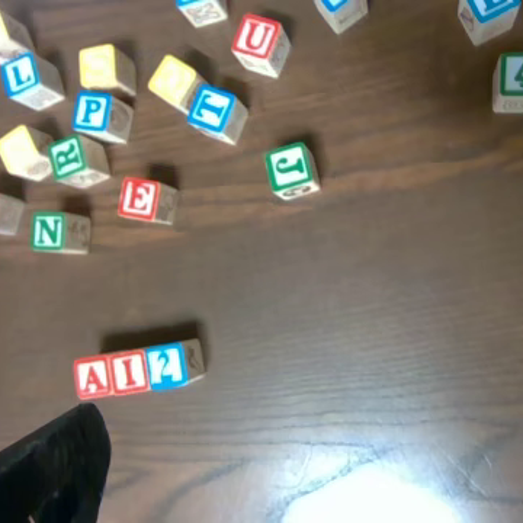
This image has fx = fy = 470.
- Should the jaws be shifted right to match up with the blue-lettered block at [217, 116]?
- no
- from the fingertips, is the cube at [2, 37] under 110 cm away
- yes
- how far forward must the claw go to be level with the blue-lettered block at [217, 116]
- 0.282 m along the approach axis.
